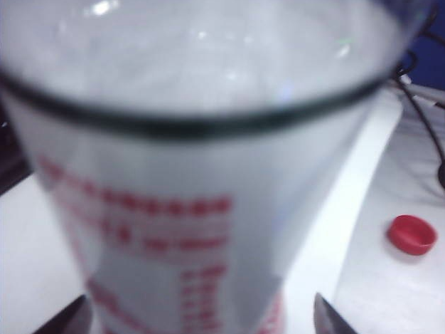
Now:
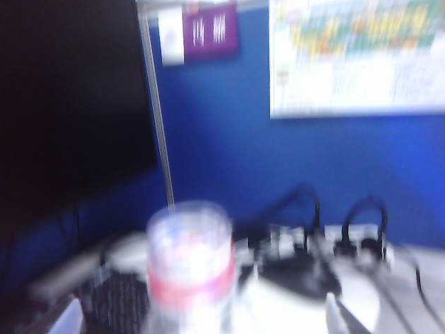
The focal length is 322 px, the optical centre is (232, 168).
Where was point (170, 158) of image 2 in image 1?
out of view
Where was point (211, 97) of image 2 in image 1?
out of view
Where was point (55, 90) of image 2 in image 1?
out of view
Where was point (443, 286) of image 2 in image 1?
out of view
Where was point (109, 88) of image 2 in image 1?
out of view
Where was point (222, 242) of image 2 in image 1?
moved
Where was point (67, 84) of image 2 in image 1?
out of view
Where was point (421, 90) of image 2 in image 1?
out of view
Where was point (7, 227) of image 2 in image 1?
out of view
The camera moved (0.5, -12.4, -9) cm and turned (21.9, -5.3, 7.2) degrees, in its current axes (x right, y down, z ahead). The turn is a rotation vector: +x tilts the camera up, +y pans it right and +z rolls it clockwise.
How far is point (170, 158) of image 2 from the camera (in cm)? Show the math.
In image 1: out of view, so can't triangulate
Estimated depth ~ 73.5 cm
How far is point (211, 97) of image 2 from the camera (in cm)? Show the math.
In image 1: out of view, so can't triangulate
Estimated depth ~ 64.3 cm
